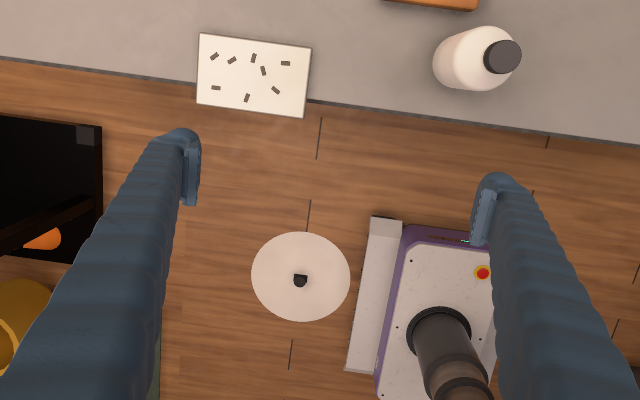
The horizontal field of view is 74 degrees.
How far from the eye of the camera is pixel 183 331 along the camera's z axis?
162.3 centimetres

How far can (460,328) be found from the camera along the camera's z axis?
121.6 centimetres

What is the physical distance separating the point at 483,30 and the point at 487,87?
2.38 inches

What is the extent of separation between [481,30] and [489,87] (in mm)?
61

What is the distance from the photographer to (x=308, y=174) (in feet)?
4.668

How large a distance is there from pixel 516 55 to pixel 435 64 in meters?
0.161

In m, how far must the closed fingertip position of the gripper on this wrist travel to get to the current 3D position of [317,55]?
0.347

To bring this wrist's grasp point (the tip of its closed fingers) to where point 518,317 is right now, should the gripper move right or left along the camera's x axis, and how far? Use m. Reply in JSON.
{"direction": "right", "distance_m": 0.045}

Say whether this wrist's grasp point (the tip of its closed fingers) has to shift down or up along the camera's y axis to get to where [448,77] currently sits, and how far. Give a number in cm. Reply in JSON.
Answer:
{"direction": "up", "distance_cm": 13.7}

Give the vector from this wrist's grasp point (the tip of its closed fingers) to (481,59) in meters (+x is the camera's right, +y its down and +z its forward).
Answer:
(0.157, -0.134, 0.140)

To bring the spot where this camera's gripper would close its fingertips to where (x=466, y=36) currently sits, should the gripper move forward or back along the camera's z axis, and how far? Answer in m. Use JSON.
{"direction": "forward", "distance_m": 0.161}

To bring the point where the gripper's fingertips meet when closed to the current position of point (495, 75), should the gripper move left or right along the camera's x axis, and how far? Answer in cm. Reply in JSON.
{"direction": "right", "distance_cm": 17.6}

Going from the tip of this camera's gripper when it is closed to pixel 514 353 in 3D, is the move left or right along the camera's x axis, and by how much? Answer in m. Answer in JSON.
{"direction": "right", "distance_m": 0.043}

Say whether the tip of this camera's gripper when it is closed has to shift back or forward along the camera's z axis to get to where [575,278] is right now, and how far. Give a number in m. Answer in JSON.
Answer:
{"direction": "back", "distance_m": 0.157}

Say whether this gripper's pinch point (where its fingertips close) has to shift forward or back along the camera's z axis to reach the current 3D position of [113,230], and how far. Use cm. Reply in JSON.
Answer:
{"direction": "back", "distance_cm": 17.0}

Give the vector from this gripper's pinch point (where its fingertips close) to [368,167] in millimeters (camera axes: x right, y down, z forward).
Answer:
(149, -95, 1103)

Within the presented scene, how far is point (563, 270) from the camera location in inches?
5.90

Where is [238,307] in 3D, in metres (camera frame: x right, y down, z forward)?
(-0.304, 0.401, 1.581)

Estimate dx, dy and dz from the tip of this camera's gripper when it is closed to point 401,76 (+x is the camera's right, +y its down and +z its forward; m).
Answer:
(0.102, -0.161, 0.292)

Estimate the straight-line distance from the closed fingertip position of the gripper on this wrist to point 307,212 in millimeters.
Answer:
1161
